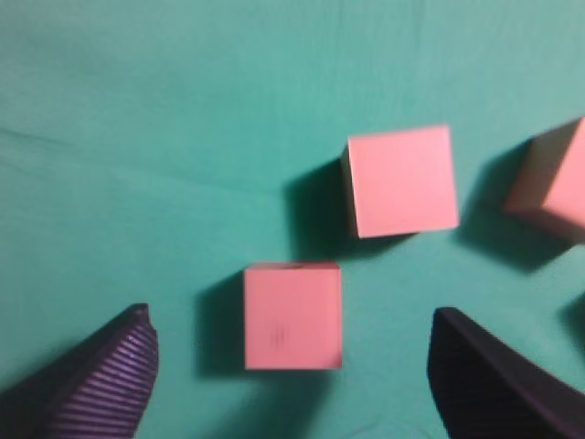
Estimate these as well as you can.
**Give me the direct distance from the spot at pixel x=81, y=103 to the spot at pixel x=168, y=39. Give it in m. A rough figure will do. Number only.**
0.04

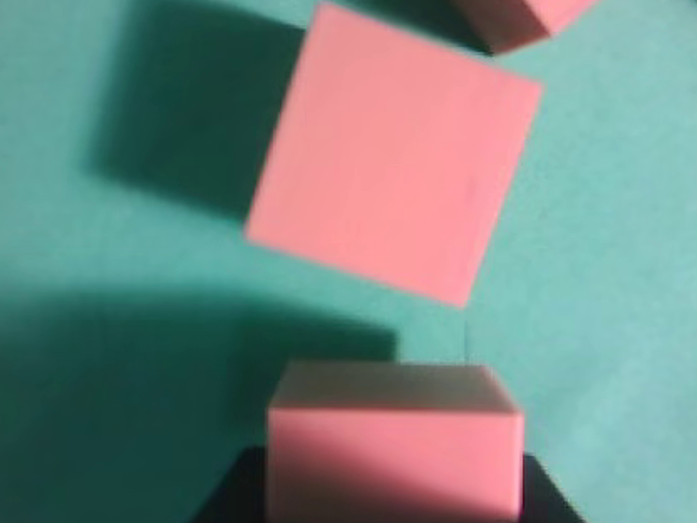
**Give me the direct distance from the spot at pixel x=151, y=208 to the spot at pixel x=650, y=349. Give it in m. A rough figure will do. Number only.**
0.09

